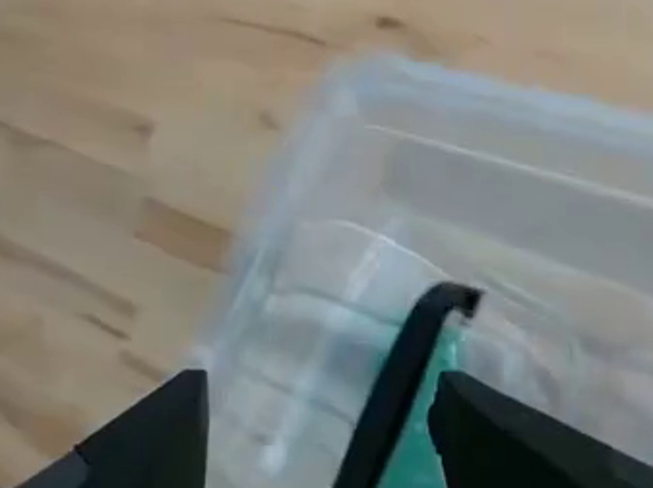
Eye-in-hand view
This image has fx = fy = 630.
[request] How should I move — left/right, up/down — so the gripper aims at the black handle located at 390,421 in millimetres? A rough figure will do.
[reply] Depth aside, aligning with the black handle located at 390,421 needs a move of 27 mm right and 49 mm down.
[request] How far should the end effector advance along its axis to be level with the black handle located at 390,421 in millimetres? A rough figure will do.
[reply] Looking down the gripper's axis, the fingertips are behind the black handle located at 390,421 by 69 mm.
